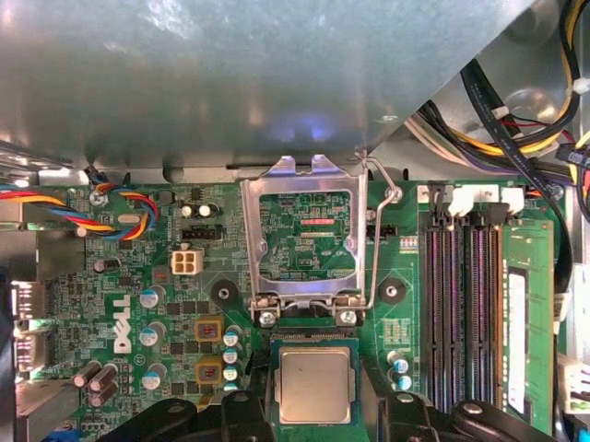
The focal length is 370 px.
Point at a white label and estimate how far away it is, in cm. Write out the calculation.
Location: (517, 281)
Endpoints: (517, 274), (517, 410)
Span in pixels = 410 − 274 = 136 px
Actual span ≈ 5.4 cm
Distance = focal length × actual span / span in pixels = 370 × 5.4 / 136 = 14.7 cm
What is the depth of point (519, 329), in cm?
14.2
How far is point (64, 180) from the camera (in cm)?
17.1
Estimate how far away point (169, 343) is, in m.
0.16
